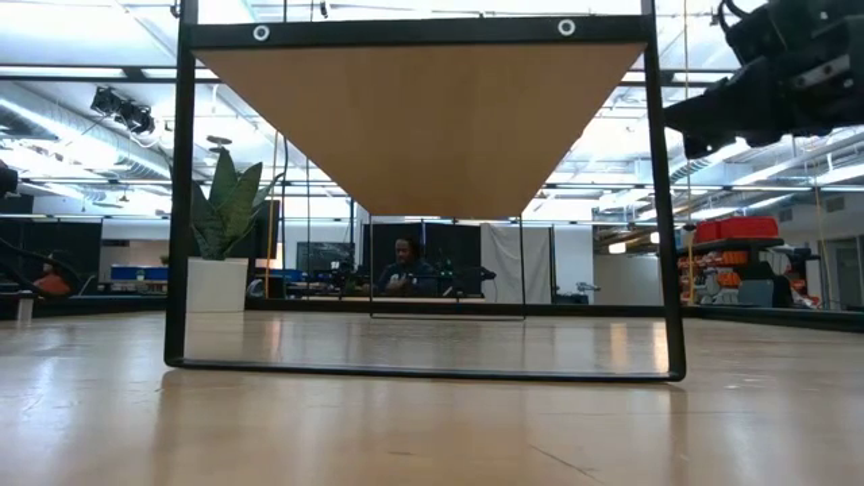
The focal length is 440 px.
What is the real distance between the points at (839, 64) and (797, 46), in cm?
7.0
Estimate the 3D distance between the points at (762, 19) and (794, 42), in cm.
3.2
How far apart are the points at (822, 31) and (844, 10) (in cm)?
11.8
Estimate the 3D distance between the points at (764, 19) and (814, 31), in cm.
6.9
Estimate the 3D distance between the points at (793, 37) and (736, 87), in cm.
6.0
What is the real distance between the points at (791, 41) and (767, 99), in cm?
5.9
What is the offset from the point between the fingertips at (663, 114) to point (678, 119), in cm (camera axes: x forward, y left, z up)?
-0.6, -0.9, -0.6
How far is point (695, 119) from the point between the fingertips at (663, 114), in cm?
2.5
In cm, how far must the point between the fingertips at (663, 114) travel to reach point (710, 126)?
3.7
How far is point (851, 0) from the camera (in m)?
0.367
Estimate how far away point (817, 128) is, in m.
0.377
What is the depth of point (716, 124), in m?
0.360
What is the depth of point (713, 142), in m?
0.395
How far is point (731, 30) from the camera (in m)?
0.395
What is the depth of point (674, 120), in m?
0.367
